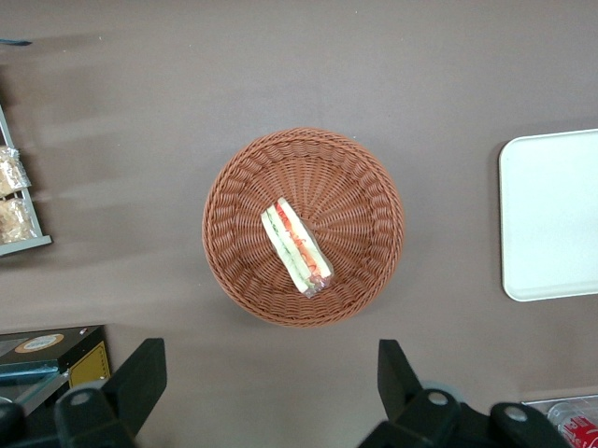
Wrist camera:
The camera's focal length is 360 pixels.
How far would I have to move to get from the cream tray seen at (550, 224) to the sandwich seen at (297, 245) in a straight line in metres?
about 0.419m
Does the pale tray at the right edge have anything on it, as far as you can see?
No, the visible part of the tray is empty.
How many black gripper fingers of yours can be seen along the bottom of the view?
Two black gripper fingers can be seen.
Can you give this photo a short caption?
Wrapped sandwich in a round wicker basket
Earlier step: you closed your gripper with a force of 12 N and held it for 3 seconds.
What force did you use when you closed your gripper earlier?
12 N
